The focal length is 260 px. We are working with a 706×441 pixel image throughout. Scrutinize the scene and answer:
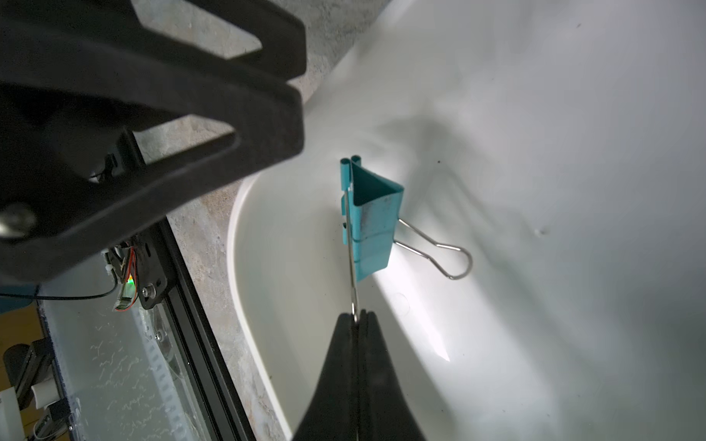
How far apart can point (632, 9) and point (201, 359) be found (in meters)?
0.354

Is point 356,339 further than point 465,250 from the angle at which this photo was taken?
No

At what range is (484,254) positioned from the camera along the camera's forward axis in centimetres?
11.6

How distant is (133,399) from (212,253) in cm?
24.3

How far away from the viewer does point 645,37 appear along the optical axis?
0.087 metres

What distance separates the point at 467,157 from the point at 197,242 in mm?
246

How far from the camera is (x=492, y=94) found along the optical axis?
0.109 m

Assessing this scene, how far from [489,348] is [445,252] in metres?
0.044

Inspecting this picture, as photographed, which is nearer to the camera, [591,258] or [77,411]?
[591,258]

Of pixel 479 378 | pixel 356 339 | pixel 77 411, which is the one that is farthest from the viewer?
pixel 77 411

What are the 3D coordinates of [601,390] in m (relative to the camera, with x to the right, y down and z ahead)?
(0.092, 0.059, 0.096)

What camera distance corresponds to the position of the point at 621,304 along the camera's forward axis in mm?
95

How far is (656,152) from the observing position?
0.088 meters

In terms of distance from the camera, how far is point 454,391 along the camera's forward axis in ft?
0.408

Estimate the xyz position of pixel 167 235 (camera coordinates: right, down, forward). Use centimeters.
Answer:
(-19.6, 1.4, 27.4)

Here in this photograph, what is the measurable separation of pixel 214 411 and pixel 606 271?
311 millimetres

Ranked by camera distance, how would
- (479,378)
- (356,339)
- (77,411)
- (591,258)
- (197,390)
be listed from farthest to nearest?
(77,411)
(197,390)
(479,378)
(591,258)
(356,339)

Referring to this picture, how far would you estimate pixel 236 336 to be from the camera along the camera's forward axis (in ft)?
0.744

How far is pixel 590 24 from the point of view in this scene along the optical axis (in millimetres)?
93

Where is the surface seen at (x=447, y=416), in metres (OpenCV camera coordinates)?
(0.045, 0.088, 0.125)

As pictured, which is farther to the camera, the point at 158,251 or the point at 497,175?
the point at 158,251

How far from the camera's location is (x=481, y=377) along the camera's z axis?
0.119m

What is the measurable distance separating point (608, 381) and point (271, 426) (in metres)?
0.219
